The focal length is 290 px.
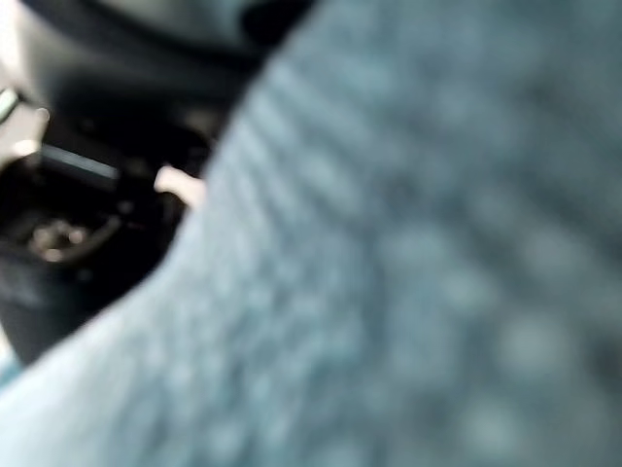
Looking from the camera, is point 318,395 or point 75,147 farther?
point 75,147

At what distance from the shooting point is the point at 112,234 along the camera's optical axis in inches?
2.88

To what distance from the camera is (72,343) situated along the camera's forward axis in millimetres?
51

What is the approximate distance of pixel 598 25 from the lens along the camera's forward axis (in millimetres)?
38

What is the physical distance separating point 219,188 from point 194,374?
2.7 centimetres

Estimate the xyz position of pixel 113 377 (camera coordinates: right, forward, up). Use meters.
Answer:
(-0.026, 0.038, -0.017)

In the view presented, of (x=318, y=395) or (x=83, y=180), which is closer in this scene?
(x=318, y=395)

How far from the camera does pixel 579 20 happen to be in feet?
0.127

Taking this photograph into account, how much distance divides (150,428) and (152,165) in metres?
0.054

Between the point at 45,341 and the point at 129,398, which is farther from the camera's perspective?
the point at 45,341

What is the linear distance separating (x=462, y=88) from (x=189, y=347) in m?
0.055

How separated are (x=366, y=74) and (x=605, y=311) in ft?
0.160

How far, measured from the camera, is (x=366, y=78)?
0.164 feet

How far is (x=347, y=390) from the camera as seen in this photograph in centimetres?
4.3

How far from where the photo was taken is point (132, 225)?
0.074m

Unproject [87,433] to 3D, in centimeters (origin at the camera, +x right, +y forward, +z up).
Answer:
(-2.7, 3.5, -2.3)

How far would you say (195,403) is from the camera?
0.034 metres

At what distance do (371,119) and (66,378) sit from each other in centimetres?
6.2

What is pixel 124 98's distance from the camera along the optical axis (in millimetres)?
48

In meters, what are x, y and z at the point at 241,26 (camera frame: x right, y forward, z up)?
(-0.008, 0.036, 0.027)

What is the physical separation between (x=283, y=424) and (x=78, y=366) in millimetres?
34
